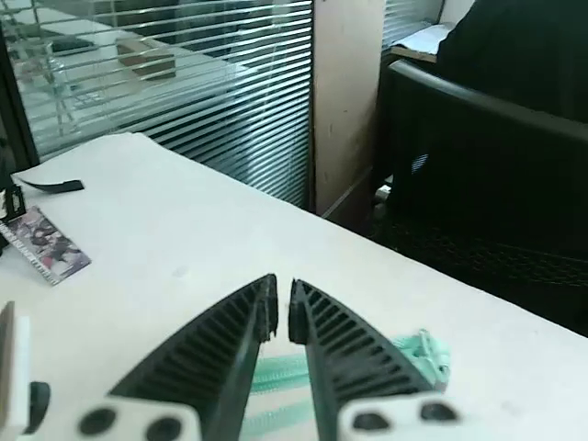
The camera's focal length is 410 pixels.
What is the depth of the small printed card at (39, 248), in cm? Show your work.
Actual span ≈ 4.5 cm
Opposite edges: (28, 259), (59, 230)
Apparent span = √((59 − 28)² + (259 − 230)²) = 42 px
Depth = focal length × actual span / apparent span = 410 × 4.5 / 42 = 43.9 cm
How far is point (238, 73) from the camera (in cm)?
104.0
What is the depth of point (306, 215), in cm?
55.3
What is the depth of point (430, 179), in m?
0.68
